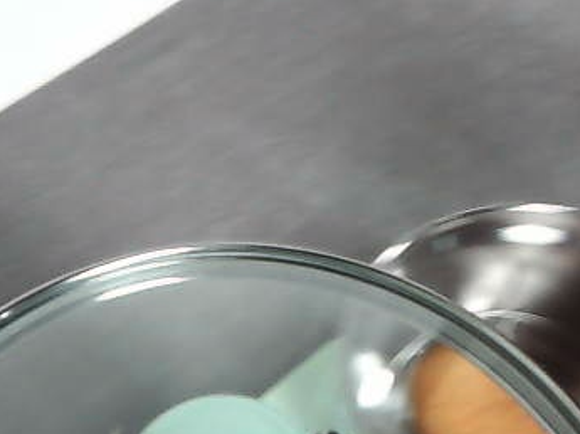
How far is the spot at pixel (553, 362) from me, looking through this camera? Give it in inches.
14.6 in
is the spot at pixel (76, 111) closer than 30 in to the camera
yes
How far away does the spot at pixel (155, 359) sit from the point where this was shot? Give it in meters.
0.184 m
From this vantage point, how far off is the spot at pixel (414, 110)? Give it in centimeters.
57.6 cm
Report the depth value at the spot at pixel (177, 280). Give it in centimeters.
18.4 cm
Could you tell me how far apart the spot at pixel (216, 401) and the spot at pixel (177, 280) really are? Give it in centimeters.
7.6 cm
